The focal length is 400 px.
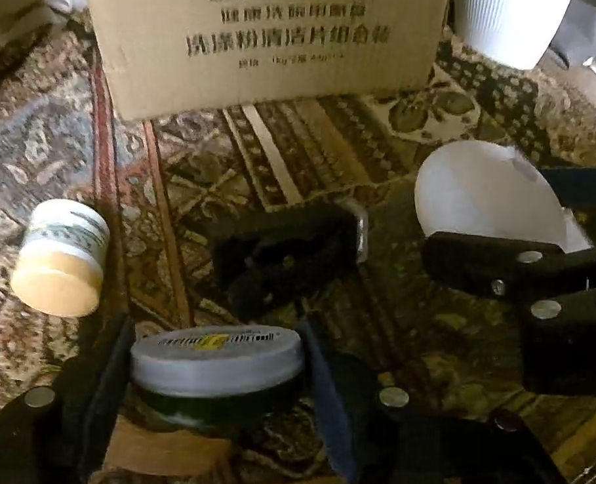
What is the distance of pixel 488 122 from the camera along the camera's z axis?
0.274m

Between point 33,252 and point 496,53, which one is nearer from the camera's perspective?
point 33,252

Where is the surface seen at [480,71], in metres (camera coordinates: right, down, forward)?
(0.176, -0.150, 0.323)

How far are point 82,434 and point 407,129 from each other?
0.823 ft

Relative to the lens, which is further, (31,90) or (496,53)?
(496,53)

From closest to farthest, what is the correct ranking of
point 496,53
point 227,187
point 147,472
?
1. point 147,472
2. point 227,187
3. point 496,53

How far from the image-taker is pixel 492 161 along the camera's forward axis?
141 millimetres

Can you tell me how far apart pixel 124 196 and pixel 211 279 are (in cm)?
7.2

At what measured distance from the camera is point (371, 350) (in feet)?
0.546

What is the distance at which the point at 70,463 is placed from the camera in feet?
0.183

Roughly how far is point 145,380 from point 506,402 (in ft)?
0.496

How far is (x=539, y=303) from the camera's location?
8.0 centimetres

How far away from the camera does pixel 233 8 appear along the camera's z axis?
19.2 centimetres

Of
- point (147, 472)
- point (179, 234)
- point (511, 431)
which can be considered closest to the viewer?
point (511, 431)

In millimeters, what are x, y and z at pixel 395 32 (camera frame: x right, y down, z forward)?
(69, -133, 233)

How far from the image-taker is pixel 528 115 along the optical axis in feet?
0.949

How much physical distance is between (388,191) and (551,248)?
12.9 centimetres

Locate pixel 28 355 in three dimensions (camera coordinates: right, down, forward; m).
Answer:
(-0.115, 0.053, 0.144)

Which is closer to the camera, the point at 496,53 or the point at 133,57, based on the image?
the point at 133,57

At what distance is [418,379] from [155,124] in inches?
8.32

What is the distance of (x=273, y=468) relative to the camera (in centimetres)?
13.4

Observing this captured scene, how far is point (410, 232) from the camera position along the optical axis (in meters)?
0.205

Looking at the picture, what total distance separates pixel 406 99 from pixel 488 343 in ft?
0.610
